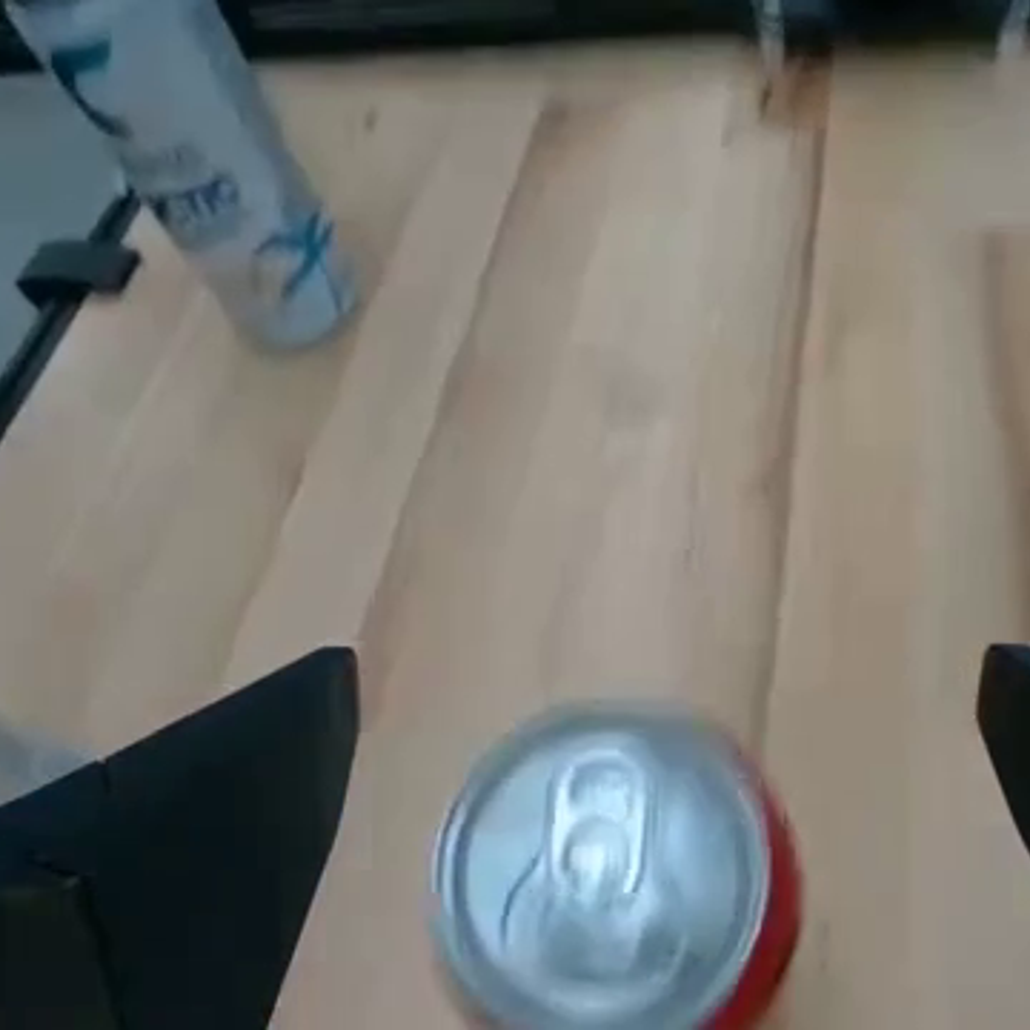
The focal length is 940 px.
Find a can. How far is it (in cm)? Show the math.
Location: (616, 856)
Edges: (433, 866), (796, 866)
Span in the image = 796 - 433 = 363 px
Physical span ~ 5.9 cm
Depth = focal length * physical span / span in the image = 940 * 5.9 / 363 = 15.3 cm
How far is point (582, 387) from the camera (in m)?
0.360
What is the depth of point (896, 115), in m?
0.411
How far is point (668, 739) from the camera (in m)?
0.159
